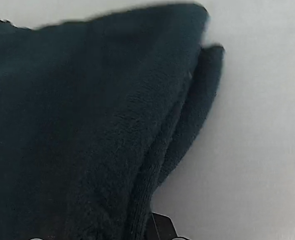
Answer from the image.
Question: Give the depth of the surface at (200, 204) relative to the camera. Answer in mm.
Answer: roughly 146 millimeters

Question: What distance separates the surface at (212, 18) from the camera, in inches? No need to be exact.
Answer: roughly 8 inches

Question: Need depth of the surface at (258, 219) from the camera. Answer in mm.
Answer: roughly 132 millimeters

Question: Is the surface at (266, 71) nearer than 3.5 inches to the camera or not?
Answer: nope

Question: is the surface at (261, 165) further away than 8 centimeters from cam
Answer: yep

